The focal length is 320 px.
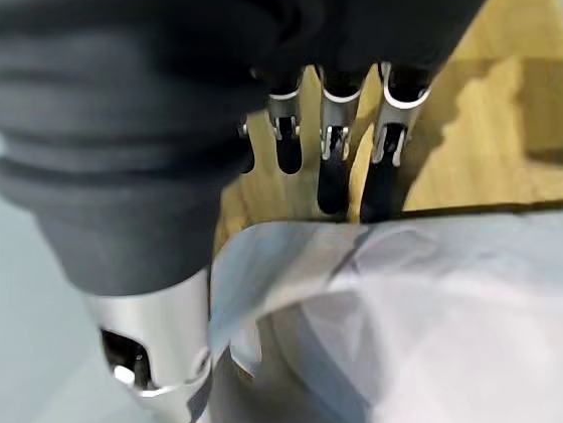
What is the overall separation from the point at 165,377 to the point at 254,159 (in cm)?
15.9

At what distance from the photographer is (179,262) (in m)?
0.055

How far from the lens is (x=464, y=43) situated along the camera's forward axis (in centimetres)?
11.6

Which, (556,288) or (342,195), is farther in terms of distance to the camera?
(342,195)

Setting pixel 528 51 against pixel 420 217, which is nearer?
pixel 528 51

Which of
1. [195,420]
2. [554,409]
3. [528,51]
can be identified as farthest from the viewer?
[554,409]

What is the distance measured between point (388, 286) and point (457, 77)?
9.4cm

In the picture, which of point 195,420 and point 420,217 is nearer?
point 195,420

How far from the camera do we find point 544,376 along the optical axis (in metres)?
0.139

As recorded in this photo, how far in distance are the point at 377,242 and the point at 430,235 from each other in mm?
23

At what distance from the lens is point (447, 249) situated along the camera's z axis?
0.142 m

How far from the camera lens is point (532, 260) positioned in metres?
0.124

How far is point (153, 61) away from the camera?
44mm

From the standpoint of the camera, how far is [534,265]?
12.4 cm

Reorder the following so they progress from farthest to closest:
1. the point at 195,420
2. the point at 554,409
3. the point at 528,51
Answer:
1. the point at 554,409
2. the point at 528,51
3. the point at 195,420

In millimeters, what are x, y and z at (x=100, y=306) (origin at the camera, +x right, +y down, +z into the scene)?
(-32, 17, 54)

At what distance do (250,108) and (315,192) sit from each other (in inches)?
4.89

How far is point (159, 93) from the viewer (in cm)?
4.5

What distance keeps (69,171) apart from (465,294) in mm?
159

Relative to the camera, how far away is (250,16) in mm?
52

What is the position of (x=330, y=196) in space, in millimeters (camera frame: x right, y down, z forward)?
(26, -7, 169)

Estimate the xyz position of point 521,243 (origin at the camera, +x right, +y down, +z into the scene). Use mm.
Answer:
(93, 12, 125)
